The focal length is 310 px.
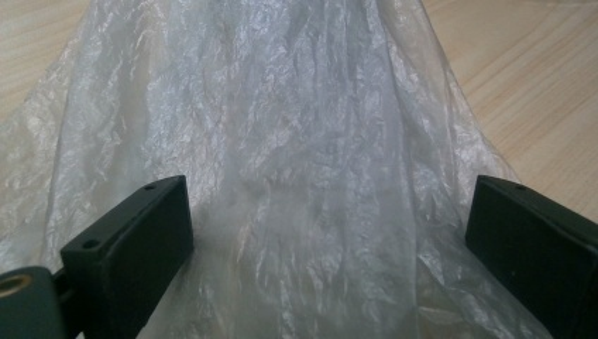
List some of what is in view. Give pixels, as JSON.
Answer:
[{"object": "clear plastic bag", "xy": [295, 163]}]

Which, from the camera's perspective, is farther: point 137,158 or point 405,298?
point 137,158

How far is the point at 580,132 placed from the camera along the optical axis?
121mm

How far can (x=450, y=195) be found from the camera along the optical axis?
105 mm

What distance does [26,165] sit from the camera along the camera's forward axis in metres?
0.11

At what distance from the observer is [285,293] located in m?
0.09

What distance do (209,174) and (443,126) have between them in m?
0.09

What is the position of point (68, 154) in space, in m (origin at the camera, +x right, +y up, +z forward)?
(-0.086, 0.006, 0.113)

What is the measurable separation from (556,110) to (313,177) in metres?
0.11

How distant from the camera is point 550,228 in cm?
6.3

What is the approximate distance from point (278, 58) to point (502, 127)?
98 millimetres

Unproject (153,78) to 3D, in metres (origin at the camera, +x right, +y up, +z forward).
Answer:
(-0.063, 0.040, 0.132)

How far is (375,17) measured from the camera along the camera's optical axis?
15.1cm

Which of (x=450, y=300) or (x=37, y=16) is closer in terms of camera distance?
(x=450, y=300)

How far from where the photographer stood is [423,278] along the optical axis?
0.312 ft

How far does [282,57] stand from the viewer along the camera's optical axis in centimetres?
13.8

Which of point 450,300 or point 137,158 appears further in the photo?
point 137,158
